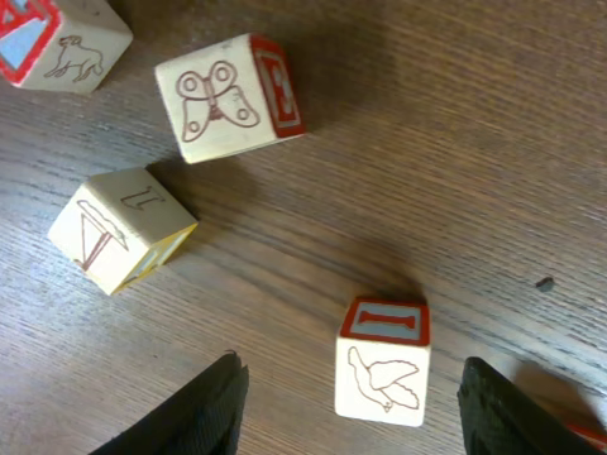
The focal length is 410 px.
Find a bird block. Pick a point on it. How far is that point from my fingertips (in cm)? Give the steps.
Where the fingertips would meet: at (349, 376), depth ≈ 9.5 cm
Bird block: at (383, 336), depth ≈ 13.0 cm
Ahead = object depth - fingertip depth = 13.0 - 9.5 = 3.5 cm
Right of the fingertips ≈ 1.1 cm
Down from the fingertips ≈ 0.0 cm
Total distance = √(ahead² + right² + down²) = √(3.5² + 1.1² + 0.0²) = 3.7 cm
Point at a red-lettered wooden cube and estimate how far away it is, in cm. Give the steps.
Location: (223, 84)
Opposite edges: (214, 45), (245, 150)
Size in the image = √((245 - 214)² + (150 - 45)²) = 109 px
Physical size ≈ 3.0 cm
Distance from the camera = focal length · physical size / size in the image = 410 · 3.0 / 109 = 11.3 cm
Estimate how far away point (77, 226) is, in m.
0.136
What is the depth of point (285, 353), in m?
0.170
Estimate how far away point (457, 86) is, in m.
0.132
